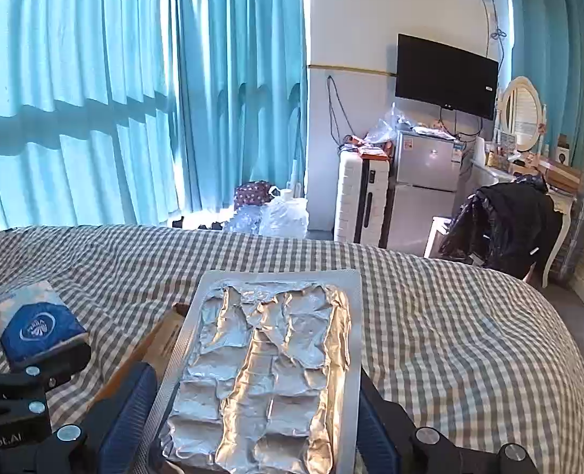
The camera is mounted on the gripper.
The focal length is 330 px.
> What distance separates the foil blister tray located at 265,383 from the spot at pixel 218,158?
~2.383 meters.
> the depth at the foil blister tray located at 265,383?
~0.092 meters.
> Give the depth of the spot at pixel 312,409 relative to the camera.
~0.085 meters.
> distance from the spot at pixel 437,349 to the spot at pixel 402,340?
~0.059 meters.
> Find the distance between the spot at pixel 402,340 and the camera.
~0.476 meters.
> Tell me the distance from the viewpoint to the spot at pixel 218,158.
~2.333 meters.
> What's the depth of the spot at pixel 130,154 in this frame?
~1.630 meters.
